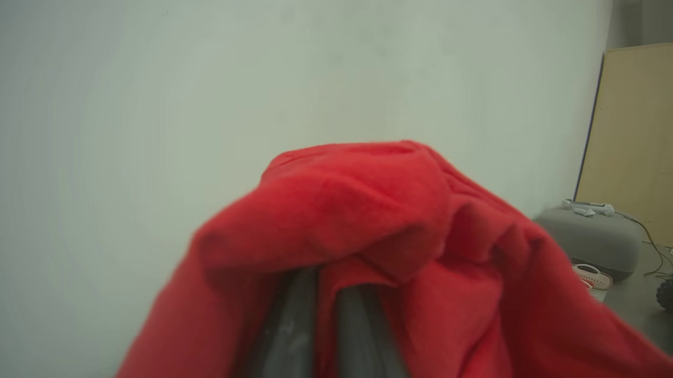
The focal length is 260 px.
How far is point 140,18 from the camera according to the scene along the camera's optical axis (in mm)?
328

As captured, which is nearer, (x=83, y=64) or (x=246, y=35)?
(x=83, y=64)

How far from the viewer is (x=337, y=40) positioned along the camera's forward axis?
1.526 ft

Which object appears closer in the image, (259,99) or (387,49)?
(259,99)

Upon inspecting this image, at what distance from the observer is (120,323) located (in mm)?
407

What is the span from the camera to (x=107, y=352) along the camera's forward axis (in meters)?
0.400

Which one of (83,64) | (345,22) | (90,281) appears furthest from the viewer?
(345,22)

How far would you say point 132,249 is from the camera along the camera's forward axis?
1.300 ft

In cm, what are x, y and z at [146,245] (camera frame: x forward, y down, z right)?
(40.4, 6.2, -30.7)

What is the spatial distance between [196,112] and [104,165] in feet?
0.487

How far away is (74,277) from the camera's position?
0.367m

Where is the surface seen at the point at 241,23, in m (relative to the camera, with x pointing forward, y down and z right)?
(0.384, -0.280, -0.147)

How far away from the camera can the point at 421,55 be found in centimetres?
57.5

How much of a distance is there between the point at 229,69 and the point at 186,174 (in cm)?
17.5

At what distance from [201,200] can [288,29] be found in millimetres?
319

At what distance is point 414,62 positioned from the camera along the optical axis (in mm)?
571

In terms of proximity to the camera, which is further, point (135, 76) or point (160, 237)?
point (160, 237)

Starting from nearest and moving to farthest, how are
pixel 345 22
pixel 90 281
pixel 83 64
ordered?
1. pixel 83 64
2. pixel 90 281
3. pixel 345 22

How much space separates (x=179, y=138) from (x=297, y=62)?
23.0 cm

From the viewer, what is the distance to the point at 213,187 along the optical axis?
16.96 inches

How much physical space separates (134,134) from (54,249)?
0.200m

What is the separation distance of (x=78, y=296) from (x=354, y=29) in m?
0.646

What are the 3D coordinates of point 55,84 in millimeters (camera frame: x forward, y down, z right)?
(295, -151, -349)
